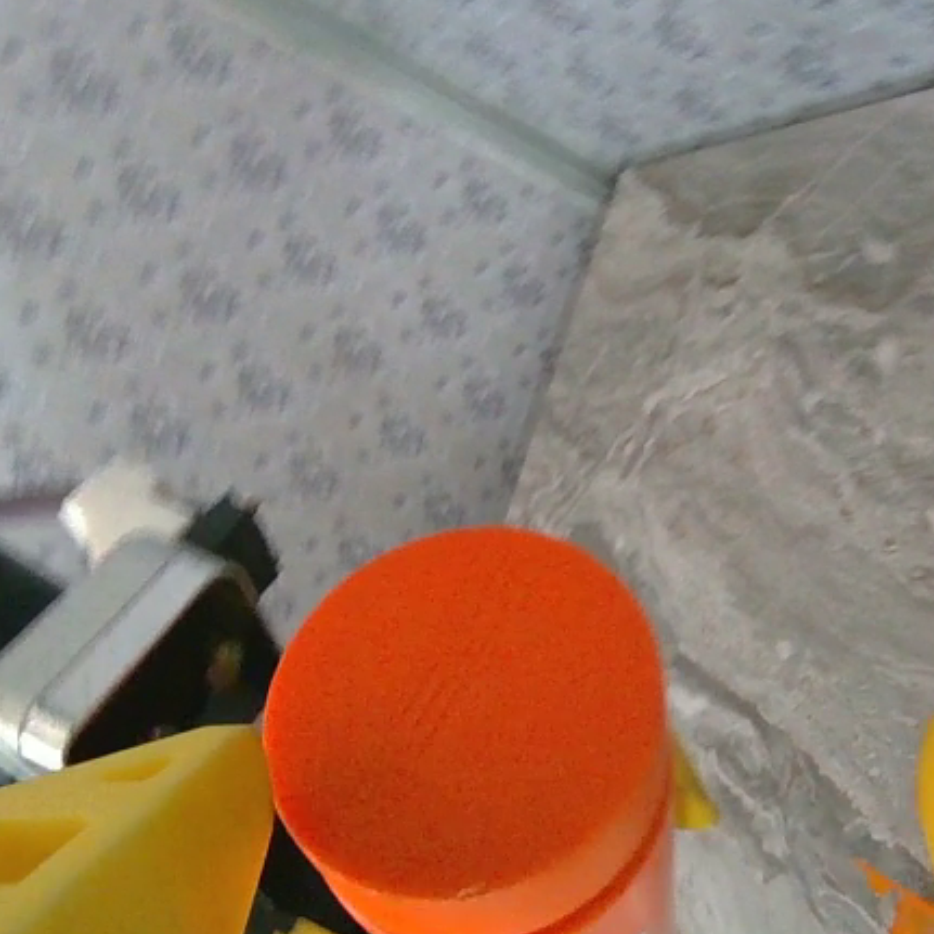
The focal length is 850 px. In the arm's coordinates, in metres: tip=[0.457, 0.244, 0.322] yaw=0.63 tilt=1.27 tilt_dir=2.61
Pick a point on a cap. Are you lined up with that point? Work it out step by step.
Cap: pixel (469, 727)
Where the gripper would land if it went straight down: (612, 762)
Offset right in the image ≈ -0.014 m
Offset up in the image ≈ 0.005 m
Image right, in the arm's axes = (cos(yaw), sin(yaw)) = (cos(0.63), sin(0.63)) = (0.808, 0.589)
Image up, in the arm's axes = (-sin(yaw), cos(yaw)) = (-0.589, 0.808)
Move = offset right × image right + offset up × image up = -0.014 × (0.808, 0.589) + 0.005 × (-0.589, 0.808) = (-0.014, -0.004) m
Goal = tip + move = (0.457, 0.244) + (-0.014, -0.004) = (0.443, 0.240) m
Distance to move = √((-0.014)² + (-0.004)²) = 0.015 m
Lined up (within 0.02 m)? 0.015 < 0.02, so yes
